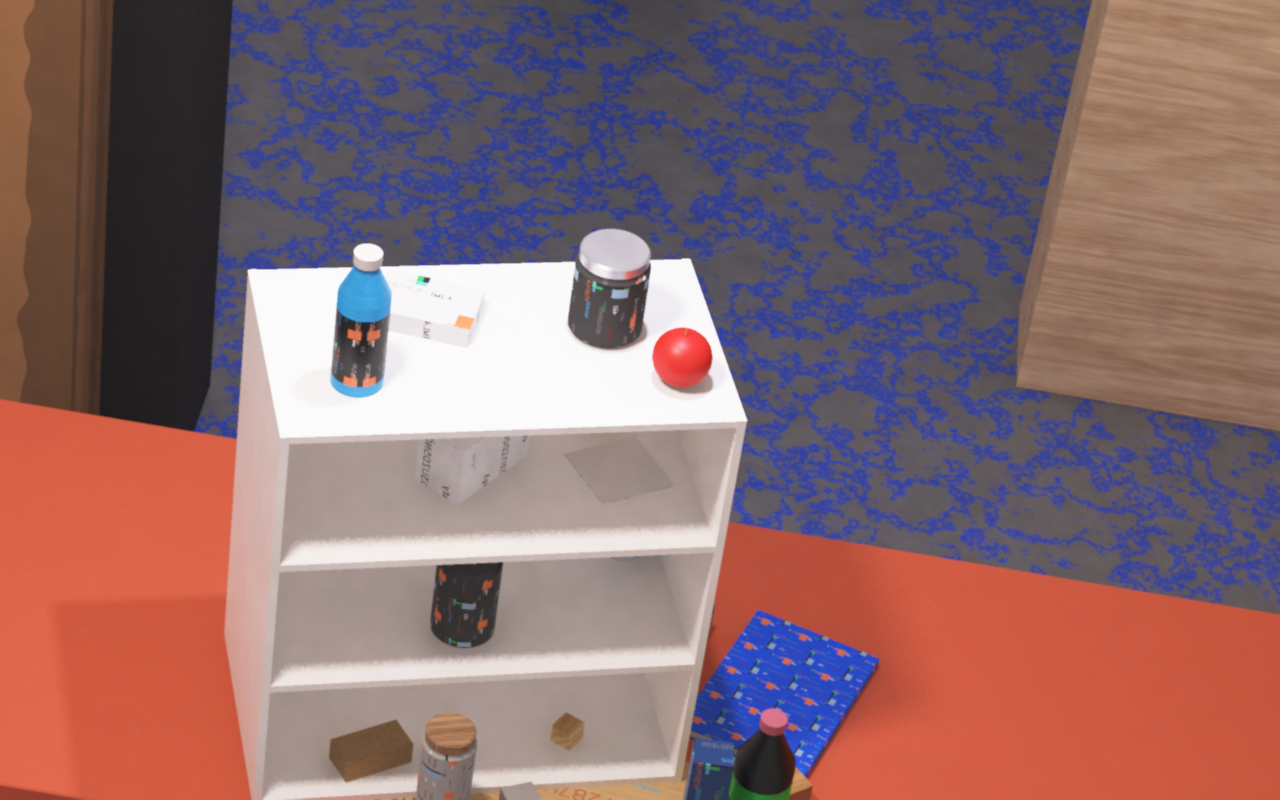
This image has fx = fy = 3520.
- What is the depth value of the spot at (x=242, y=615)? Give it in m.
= 4.05
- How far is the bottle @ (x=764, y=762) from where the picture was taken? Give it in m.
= 3.93
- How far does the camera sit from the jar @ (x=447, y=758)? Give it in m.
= 3.94
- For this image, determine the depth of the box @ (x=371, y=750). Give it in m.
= 4.05
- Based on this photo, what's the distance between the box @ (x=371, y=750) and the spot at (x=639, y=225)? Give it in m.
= 2.20
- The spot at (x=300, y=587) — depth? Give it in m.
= 4.03
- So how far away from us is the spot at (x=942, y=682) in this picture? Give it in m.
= 4.32
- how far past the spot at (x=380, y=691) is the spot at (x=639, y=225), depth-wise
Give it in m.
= 1.94
